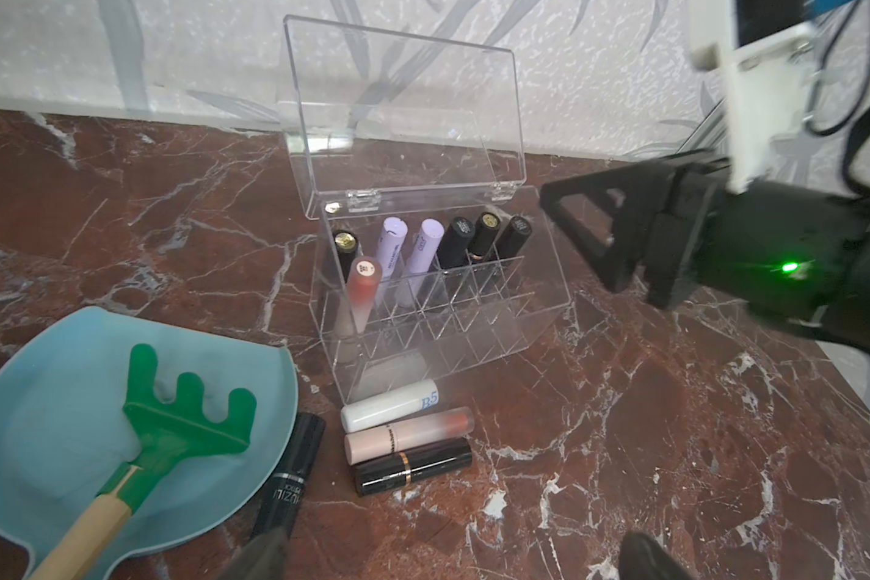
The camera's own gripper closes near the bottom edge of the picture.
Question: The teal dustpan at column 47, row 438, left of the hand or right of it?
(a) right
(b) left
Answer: (b) left

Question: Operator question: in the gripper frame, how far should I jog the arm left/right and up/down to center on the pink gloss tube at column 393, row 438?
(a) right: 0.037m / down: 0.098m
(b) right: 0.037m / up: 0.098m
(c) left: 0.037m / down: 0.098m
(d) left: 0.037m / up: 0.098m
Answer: (c) left: 0.037m / down: 0.098m

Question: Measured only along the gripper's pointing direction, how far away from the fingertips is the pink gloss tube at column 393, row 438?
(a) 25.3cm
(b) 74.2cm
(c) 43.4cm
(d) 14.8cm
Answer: (d) 14.8cm

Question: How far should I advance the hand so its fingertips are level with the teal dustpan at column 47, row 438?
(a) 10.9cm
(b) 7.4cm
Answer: (a) 10.9cm

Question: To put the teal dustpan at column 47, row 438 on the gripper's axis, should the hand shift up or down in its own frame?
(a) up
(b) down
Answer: (b) down

